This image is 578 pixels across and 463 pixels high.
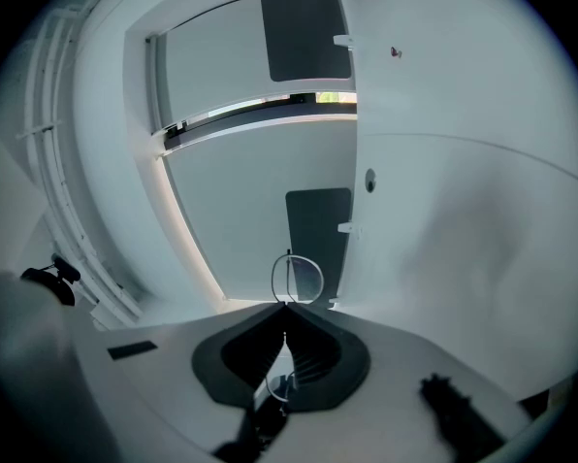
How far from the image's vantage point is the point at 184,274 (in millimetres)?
948

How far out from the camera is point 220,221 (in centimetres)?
85.9

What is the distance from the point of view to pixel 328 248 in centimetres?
65.3

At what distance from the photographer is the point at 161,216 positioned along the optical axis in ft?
2.39

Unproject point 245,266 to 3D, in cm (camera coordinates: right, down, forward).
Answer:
(-32.0, 26.0, 104.3)

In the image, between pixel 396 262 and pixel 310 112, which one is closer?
pixel 396 262

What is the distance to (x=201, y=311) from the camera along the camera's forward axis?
127.8 cm

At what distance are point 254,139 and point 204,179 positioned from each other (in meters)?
0.36

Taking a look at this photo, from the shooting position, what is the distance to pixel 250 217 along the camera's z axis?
2.720ft

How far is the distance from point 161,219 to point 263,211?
2.132 feet

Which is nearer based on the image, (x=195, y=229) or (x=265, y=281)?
(x=195, y=229)

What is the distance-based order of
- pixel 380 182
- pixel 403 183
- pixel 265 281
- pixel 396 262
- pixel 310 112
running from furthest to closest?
pixel 265 281 → pixel 310 112 → pixel 380 182 → pixel 396 262 → pixel 403 183

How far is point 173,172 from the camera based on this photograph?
2.310ft

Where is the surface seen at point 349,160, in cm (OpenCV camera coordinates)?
(29.1, -33.9, 63.3)

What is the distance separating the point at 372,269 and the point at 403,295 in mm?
157

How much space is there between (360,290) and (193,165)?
1.01 meters

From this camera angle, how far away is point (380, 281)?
0.34 meters

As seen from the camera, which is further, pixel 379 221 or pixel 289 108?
pixel 289 108

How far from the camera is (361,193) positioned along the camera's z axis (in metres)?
0.45

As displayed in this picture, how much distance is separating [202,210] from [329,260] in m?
0.80

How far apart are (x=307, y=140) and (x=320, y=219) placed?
378 millimetres

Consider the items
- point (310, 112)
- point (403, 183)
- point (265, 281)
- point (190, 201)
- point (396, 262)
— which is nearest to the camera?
point (403, 183)

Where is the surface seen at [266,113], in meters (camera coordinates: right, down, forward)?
(-0.110, -0.579, 0.595)
